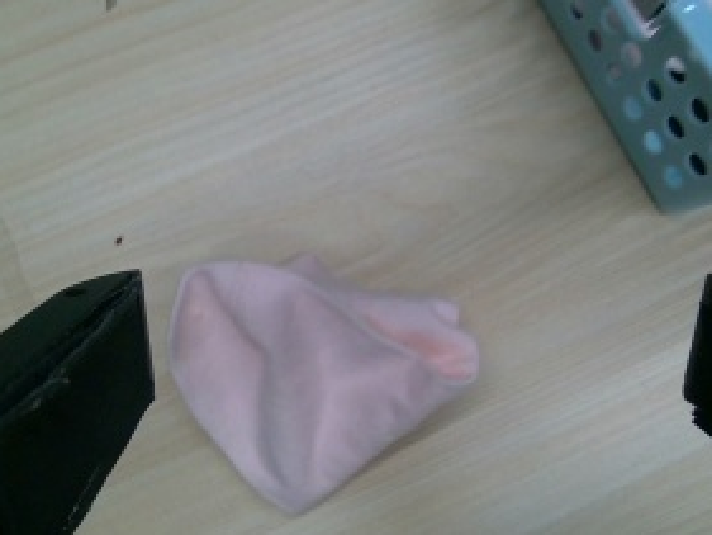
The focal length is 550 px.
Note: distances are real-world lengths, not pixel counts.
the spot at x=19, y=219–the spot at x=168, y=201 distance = 6.3 cm
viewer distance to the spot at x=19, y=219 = 23.0 cm
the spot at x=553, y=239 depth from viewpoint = 22.5 cm
